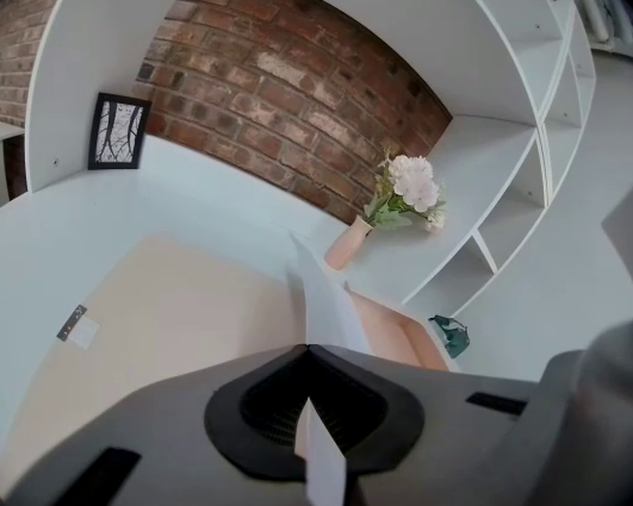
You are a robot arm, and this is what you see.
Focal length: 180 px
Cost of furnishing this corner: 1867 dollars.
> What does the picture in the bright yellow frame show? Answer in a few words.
The frame is black; it shows bare branches.
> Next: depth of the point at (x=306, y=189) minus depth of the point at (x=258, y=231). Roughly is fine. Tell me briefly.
By about 11 centimeters.
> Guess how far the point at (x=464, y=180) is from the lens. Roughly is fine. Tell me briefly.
That's 29 centimeters.
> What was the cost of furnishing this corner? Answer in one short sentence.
Furnishing this corner cost 1867 dollars.
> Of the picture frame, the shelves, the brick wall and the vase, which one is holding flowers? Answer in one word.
Vase
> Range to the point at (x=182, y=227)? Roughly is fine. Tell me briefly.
Its depth is about 24 centimeters.
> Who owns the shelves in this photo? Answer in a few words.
Can't tell from the photo.
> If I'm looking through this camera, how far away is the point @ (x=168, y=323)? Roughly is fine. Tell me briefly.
Approximately 13 centimeters.
